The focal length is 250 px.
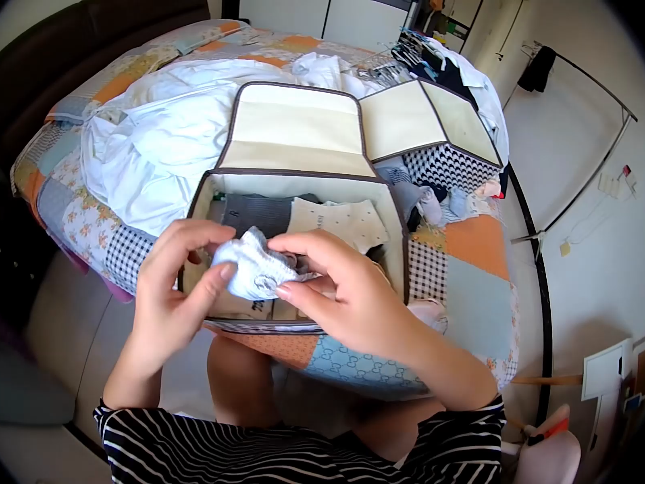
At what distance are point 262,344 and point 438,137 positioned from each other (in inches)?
19.86

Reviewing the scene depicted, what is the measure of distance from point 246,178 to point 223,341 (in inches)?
11.27

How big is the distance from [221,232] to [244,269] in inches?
1.31

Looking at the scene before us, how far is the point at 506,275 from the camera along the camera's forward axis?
50.2cm

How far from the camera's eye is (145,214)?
0.369 metres

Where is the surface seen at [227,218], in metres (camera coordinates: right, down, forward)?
(-0.119, -0.030, 0.296)

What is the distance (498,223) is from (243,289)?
0.729m

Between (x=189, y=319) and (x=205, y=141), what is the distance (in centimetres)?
31.3

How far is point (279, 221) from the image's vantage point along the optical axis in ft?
1.084

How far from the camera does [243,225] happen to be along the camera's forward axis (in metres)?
0.304

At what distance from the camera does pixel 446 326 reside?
35.5 cm

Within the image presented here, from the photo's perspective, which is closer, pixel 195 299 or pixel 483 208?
pixel 195 299

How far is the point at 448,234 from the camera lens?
0.531m

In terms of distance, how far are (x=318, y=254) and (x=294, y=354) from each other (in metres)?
0.256

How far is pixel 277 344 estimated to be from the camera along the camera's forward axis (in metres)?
0.367

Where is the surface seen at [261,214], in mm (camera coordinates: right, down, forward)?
(-82, -38, 329)

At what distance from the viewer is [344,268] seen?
0.176 metres

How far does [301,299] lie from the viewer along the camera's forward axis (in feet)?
0.607

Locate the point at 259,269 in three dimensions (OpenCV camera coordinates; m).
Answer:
(-0.049, 0.021, 0.187)
